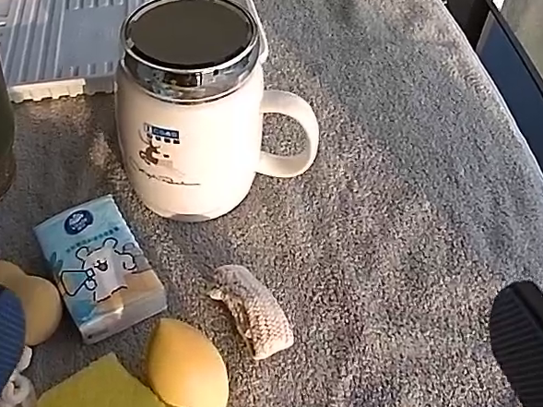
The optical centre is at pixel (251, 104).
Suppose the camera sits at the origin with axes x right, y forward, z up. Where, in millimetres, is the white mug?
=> -31, 289, 14
